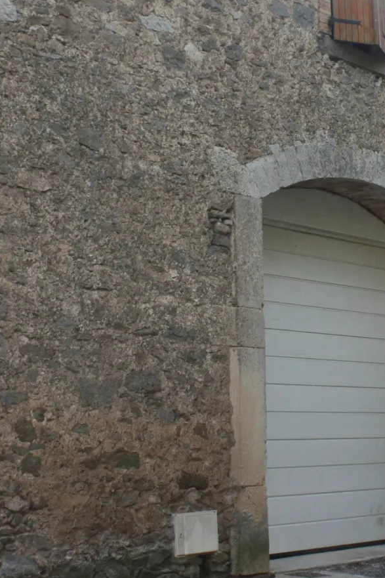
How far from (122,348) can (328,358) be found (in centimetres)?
250

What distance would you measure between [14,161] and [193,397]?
6.32ft

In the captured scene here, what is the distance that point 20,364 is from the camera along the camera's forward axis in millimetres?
5712

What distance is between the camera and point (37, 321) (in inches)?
228

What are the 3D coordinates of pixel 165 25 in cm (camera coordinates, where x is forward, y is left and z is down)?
(664, 19, -180)

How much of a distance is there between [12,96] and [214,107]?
63.1 inches

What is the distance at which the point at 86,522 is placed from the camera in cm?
591

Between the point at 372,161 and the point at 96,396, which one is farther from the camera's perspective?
the point at 372,161

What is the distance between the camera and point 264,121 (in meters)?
7.19

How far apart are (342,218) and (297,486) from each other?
2.26 metres

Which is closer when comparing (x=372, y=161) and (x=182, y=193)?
(x=182, y=193)

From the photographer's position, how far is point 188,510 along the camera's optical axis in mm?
6411

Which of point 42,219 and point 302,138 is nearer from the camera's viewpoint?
point 42,219

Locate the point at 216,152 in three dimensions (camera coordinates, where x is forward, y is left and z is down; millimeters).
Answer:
(6834, -168, -952)

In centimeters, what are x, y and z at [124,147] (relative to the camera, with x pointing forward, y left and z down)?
(631, 43, -90)

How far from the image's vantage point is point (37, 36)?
236 inches

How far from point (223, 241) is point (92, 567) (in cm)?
227

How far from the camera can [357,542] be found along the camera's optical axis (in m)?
8.22

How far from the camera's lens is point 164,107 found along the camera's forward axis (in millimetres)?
6556

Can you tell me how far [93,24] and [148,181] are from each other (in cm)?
106

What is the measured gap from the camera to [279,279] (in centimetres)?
779
